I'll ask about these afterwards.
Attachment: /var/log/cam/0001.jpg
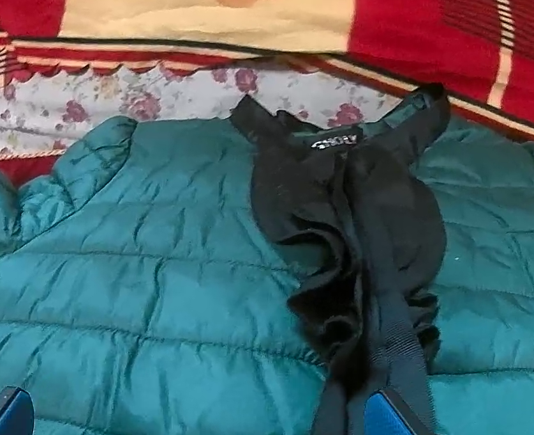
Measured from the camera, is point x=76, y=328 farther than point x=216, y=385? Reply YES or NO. YES
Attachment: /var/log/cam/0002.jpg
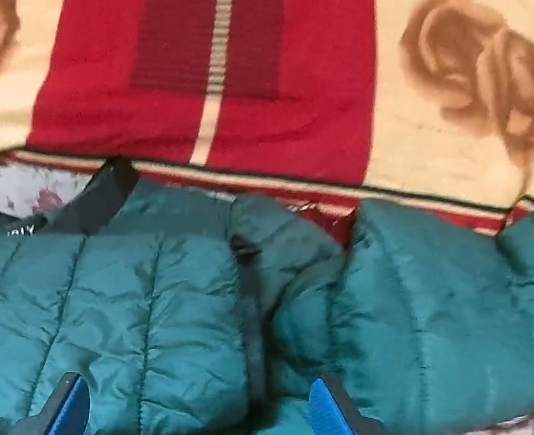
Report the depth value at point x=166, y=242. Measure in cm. approx. 22.4 cm
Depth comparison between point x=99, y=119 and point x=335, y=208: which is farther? point x=335, y=208
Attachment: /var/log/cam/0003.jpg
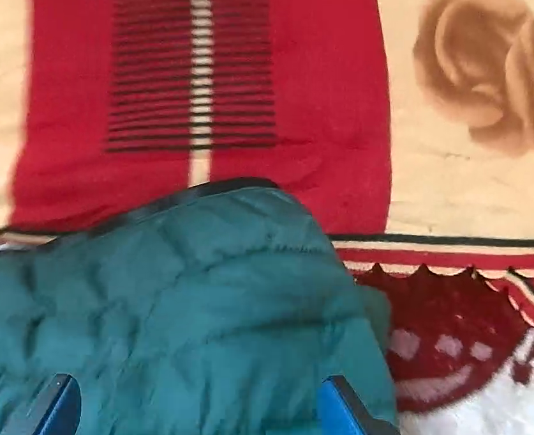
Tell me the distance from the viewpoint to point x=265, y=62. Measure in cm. approx. 26.5 cm
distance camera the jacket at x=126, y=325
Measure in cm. approx. 15.6 cm
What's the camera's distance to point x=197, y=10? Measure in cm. approx. 26.0 cm
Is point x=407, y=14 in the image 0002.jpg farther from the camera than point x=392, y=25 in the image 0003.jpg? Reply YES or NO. YES
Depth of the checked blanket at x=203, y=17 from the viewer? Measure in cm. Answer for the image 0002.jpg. approx. 29.5 cm
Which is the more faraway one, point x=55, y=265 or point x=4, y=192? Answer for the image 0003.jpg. point x=4, y=192
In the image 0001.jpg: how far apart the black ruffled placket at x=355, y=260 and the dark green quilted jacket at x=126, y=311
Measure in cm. approx. 10.6 cm
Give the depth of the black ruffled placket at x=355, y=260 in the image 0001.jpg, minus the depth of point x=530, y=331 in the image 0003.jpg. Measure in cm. -6.3 cm
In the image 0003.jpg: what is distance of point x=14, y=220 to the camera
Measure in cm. approx. 24.8 cm
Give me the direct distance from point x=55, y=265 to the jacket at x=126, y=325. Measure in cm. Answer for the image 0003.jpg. approx. 6.5 cm
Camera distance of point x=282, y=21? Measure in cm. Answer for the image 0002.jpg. approx. 30.5 cm
